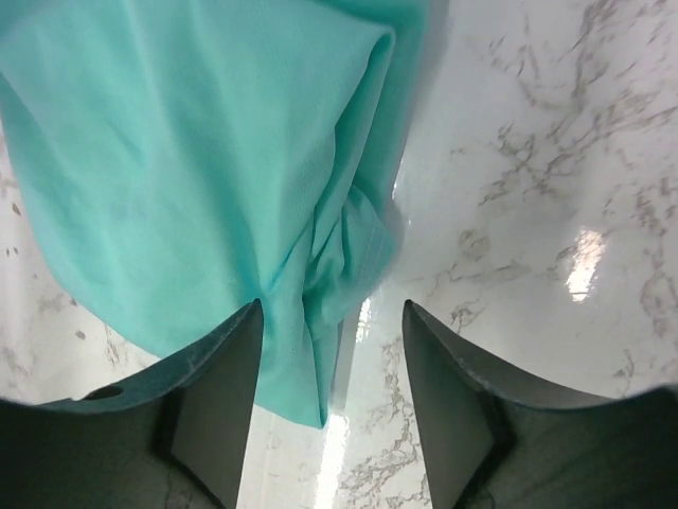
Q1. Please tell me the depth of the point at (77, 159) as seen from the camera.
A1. about 20.1 centimeters

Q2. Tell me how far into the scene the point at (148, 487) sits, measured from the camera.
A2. about 6.5 centimeters

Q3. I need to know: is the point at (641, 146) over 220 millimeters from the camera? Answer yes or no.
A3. no

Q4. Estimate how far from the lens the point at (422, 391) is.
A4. about 11.9 centimeters

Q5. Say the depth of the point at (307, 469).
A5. about 23.3 centimeters

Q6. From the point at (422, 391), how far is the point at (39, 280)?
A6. about 31.5 centimeters

